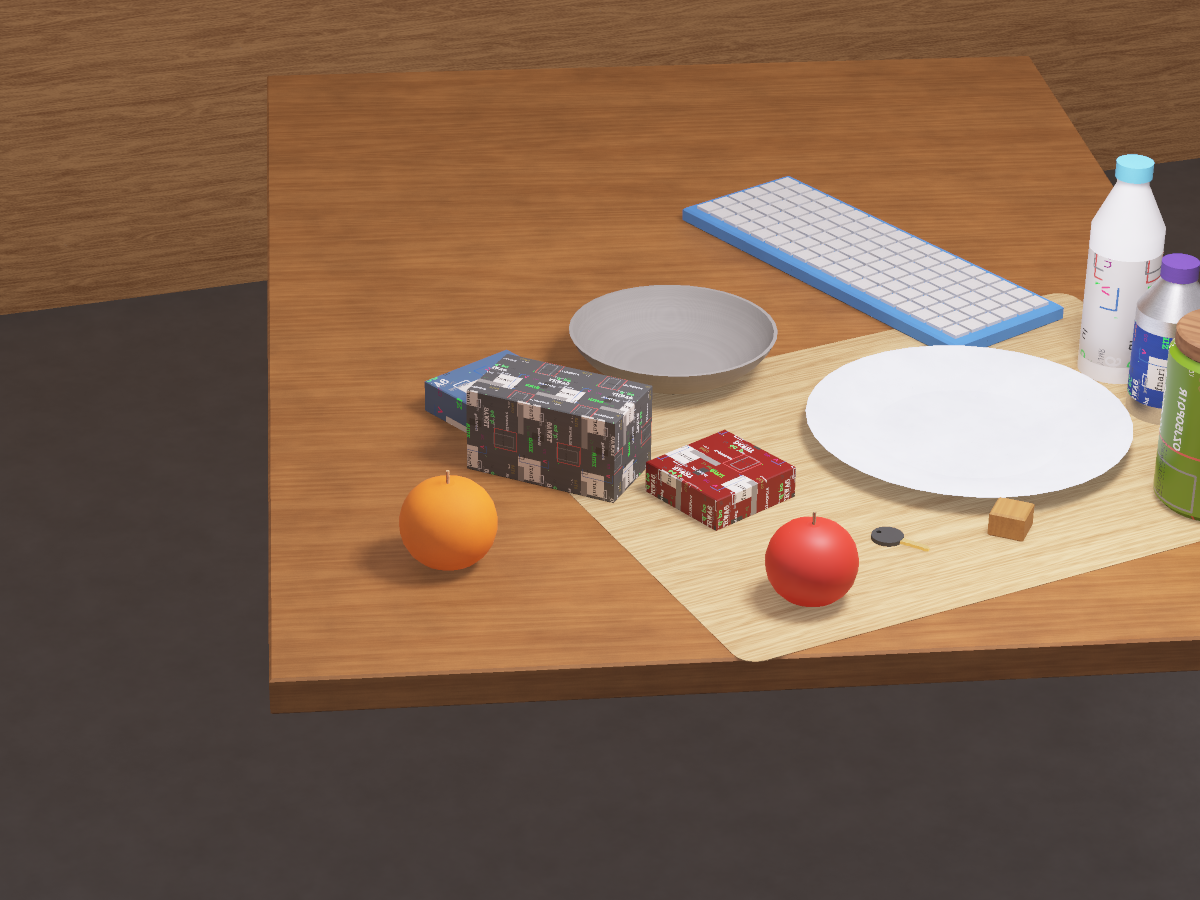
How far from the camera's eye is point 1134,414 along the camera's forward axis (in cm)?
235.1

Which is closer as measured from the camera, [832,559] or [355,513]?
[832,559]

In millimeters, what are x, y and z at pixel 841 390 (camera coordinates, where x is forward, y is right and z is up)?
(2357, 196, 48)

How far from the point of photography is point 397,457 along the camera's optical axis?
2279 millimetres

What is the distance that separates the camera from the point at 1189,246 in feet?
15.403

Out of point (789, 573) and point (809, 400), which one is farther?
point (809, 400)

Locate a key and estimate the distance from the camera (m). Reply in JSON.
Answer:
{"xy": [893, 538], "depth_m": 2.168}

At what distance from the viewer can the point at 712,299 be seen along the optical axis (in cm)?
246.2

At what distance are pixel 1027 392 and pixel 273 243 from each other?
2.327ft

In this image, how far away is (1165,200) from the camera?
485.8 centimetres

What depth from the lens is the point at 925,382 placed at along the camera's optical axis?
2386 millimetres

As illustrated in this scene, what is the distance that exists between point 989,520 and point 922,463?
11.2cm

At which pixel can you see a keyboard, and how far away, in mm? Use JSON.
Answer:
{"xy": [873, 265], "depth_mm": 2563}

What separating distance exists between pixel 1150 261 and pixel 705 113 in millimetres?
686

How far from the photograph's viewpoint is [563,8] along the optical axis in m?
4.497

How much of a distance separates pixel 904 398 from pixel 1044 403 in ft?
0.371

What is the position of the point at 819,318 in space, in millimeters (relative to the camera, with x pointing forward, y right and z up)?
(2508, 189, 113)

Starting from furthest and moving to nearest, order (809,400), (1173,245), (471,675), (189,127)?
(1173,245) > (189,127) > (809,400) > (471,675)

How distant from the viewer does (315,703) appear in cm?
200.9
